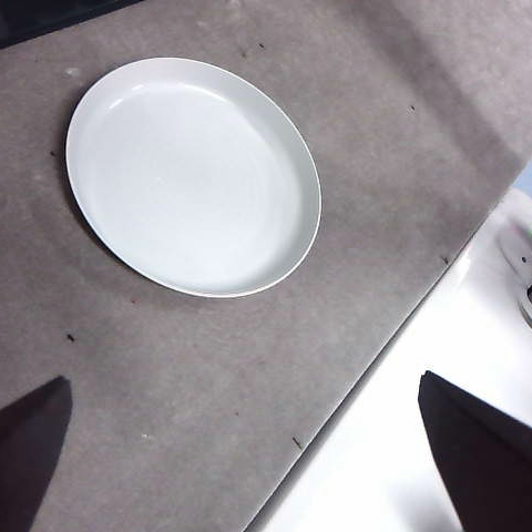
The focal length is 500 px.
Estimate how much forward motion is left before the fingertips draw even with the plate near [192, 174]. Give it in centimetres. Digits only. 25.9
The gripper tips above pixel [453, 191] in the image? no
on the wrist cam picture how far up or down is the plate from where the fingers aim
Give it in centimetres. 0.6 up
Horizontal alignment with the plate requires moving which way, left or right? left
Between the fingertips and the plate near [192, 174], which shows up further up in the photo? the plate near [192, 174]
